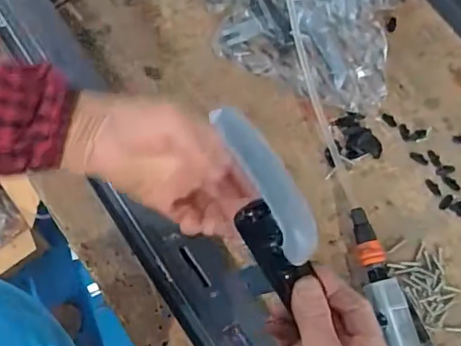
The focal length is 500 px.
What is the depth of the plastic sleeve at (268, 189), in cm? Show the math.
Edge pixels: (228, 107), (312, 258)
Physical size ≈ 11.4 cm
Size in pixels = √((312 − 228)² + (258 − 107)²) = 173 px
Depth = focal length × physical size ÷ size in pixels = 500 × 11.4 ÷ 173 = 32.9 cm
